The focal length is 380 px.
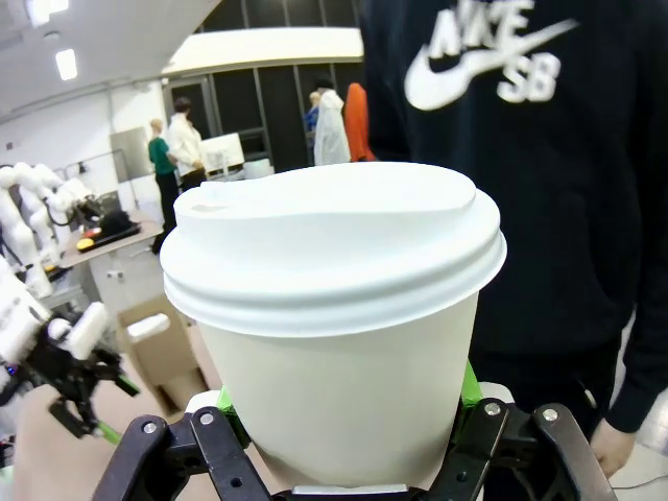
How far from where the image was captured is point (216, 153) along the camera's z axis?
477.7 centimetres

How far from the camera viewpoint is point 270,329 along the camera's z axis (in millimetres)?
66

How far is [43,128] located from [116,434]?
245.34 inches

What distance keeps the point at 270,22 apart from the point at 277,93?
134.8 centimetres

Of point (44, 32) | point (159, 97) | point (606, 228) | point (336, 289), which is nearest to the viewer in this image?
point (336, 289)

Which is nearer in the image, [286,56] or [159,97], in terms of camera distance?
[159,97]

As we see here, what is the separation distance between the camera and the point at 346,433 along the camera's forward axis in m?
0.082

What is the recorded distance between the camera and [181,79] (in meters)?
5.490

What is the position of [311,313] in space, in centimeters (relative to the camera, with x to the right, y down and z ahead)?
(-0.4, 0.9, 6.5)

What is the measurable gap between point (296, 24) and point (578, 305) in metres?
7.248

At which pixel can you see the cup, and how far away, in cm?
[335, 312], 6.4 cm

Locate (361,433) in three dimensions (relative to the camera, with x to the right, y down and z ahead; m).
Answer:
(0.007, 0.041, 0.083)

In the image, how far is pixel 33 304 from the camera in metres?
0.355

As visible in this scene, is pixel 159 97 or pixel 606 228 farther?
pixel 159 97

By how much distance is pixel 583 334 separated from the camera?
0.319m

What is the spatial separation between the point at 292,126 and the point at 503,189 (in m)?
6.878

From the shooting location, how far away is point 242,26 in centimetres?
554.0

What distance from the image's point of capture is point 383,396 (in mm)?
77
